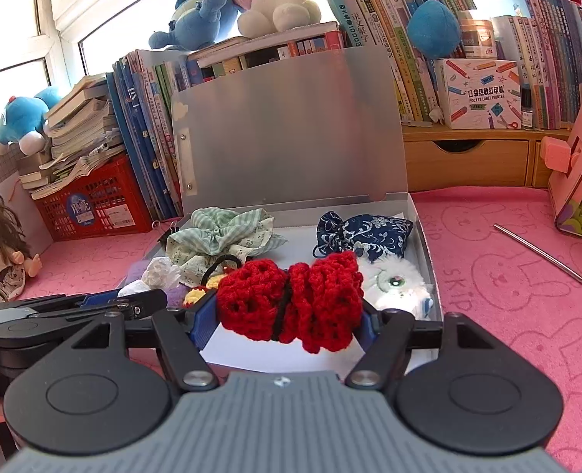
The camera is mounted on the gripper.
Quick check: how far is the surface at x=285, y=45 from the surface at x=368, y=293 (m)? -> 0.331 meters
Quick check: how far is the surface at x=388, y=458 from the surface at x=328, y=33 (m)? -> 0.387 meters
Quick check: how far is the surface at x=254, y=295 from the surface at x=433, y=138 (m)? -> 0.322 meters
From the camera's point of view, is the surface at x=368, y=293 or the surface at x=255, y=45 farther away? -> The surface at x=255, y=45
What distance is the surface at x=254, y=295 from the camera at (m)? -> 0.116 meters
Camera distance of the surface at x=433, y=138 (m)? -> 0.320 meters
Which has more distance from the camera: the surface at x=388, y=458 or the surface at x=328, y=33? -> The surface at x=328, y=33
